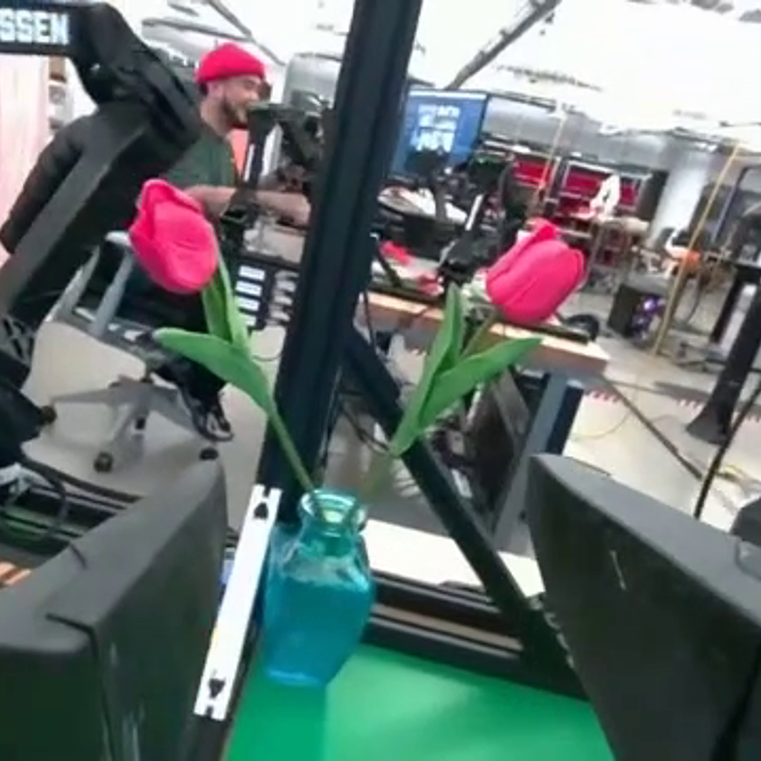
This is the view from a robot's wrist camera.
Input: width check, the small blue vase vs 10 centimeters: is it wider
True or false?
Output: false
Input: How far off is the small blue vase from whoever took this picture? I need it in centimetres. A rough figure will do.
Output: about 44 centimeters
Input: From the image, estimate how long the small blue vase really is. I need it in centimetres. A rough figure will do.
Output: about 13 centimeters
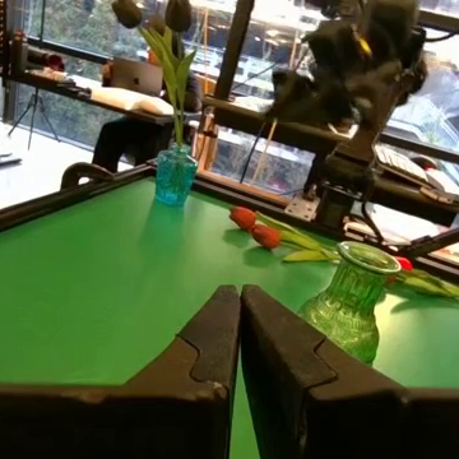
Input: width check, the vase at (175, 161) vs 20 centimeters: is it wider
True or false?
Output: false
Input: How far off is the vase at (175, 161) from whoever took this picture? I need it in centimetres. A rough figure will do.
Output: about 71 centimeters
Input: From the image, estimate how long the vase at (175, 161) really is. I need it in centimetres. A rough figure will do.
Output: about 10 centimeters
